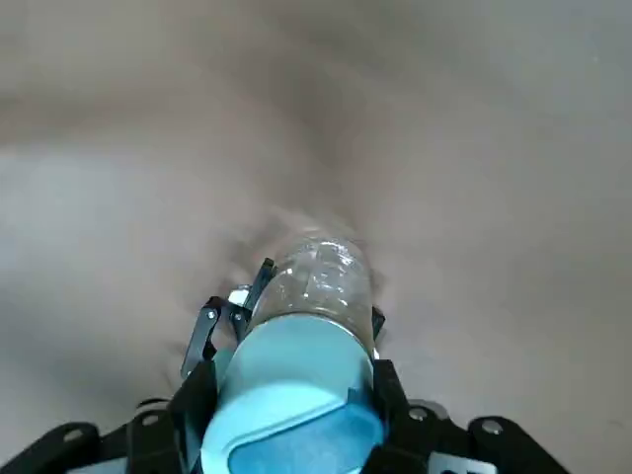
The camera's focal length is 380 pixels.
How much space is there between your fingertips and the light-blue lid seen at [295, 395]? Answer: roughly 1.4 in
